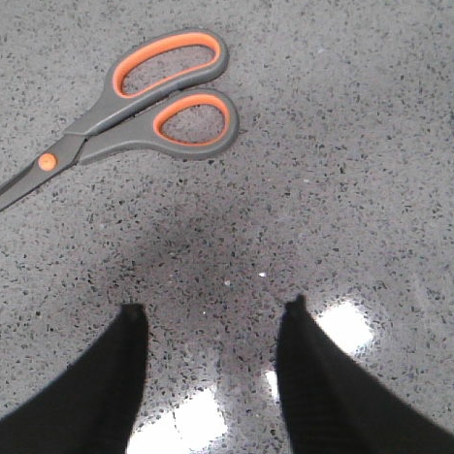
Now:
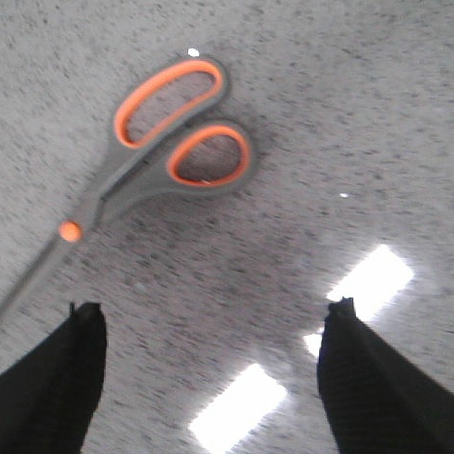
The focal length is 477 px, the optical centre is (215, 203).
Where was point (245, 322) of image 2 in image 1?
[193, 280]
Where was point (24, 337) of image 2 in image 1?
out of view
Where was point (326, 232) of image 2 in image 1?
[284, 211]
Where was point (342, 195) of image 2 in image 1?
[306, 181]
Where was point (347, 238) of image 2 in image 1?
[302, 220]
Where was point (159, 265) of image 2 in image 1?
[123, 210]
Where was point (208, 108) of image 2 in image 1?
[201, 77]
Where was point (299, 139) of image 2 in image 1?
[278, 123]
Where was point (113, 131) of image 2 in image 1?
[110, 82]
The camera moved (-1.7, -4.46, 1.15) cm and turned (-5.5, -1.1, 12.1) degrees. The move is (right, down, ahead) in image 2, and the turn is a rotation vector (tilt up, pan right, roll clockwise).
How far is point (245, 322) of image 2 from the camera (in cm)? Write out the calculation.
Match in image 1: (193, 280)
Lens distortion: small
Without the rotation = (193, 280) rotated by (5.5, 1.1, -12.1) degrees = (214, 236)
Shift in y = 236 - 322 = -86 px
Pixels from centre = 236 - 203 = 33 px
Depth = (focal length * move down - pixels from centre * move ahead) / shift = (477 * (-4.46) - 33 * 1.15) / (-86) = (-2127.42 - 37.95) / (-86) = -2165.37 / (-86) = 25.2 cm
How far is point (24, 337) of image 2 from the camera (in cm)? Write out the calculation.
Match in image 1: out of view, so can't triangulate
Depth by eye ~ 26.2 cm
